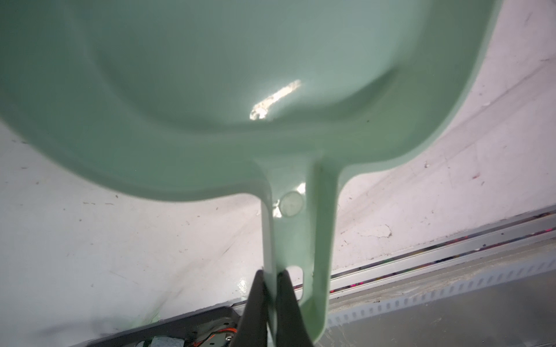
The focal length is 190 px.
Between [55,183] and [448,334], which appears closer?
[55,183]

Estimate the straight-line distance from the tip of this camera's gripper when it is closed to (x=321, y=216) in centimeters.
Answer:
4.3

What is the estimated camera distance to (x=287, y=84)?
3.19 inches

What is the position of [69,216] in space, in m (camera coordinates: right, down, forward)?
(-0.135, 0.028, 0.129)

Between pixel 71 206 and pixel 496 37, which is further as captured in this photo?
pixel 71 206

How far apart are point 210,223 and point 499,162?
0.682ft

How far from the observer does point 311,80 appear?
0.08 m

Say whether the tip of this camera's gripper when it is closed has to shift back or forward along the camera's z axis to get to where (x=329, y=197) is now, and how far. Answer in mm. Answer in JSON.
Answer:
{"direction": "back", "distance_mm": 23}

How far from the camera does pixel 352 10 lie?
7.5 centimetres

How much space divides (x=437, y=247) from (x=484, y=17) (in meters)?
0.19

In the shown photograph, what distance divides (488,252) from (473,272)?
3.4 cm

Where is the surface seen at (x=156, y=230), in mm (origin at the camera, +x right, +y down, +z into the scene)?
(-85, 40, 142)

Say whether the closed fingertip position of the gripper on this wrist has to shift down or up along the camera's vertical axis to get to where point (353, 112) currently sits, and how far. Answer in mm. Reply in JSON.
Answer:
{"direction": "up", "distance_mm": 76}

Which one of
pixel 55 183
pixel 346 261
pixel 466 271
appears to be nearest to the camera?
pixel 55 183

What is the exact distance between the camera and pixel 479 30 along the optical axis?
69 millimetres

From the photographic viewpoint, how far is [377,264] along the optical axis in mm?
199

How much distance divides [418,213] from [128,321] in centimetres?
30.8

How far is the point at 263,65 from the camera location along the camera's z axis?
0.08 m

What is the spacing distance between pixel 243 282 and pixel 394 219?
0.481ft

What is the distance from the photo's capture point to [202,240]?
0.15 metres

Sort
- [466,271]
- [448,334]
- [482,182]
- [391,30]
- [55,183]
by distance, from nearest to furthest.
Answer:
[391,30]
[55,183]
[482,182]
[466,271]
[448,334]

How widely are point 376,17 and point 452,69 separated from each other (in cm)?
3.4

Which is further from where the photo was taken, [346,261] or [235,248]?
[346,261]

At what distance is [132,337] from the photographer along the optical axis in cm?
21.2

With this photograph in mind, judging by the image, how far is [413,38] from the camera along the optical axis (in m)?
0.08

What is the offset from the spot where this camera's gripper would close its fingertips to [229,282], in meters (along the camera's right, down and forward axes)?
(-0.041, 0.050, 0.095)

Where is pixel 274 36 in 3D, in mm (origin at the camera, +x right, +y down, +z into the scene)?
(0, -47, 72)
